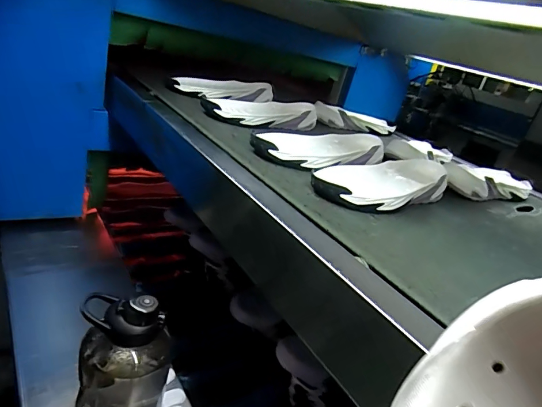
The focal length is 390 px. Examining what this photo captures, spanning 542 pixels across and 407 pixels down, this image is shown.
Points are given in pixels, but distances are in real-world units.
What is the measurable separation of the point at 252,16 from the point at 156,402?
21.91 inches

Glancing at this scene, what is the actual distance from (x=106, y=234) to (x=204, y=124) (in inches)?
18.57

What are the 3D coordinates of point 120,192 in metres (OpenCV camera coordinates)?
(-0.389, -0.027, 1.016)

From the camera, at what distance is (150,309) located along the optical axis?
1.606 ft

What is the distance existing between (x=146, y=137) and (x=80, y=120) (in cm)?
20.3

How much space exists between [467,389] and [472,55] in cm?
83.0

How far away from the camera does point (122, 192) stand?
1.019 m

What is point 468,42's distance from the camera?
2.562ft

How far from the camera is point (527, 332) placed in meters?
0.154

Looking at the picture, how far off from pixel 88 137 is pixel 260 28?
0.393m

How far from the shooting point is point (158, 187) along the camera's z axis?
1.057 metres

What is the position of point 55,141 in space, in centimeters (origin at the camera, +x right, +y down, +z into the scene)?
(-42.6, -12.2, 77.4)

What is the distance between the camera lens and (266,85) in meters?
0.756

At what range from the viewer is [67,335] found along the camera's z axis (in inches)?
25.91

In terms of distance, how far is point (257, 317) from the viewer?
2.251ft

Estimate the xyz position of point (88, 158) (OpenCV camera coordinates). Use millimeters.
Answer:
(-361, -89, 779)

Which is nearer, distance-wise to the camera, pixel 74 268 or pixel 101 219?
pixel 74 268

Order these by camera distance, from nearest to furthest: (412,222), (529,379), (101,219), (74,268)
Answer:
(529,379) → (412,222) → (74,268) → (101,219)

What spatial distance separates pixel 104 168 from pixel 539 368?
800mm

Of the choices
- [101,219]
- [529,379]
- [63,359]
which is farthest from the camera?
[101,219]

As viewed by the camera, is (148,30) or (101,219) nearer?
(148,30)

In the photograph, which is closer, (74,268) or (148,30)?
(148,30)

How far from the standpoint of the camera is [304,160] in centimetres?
54.0
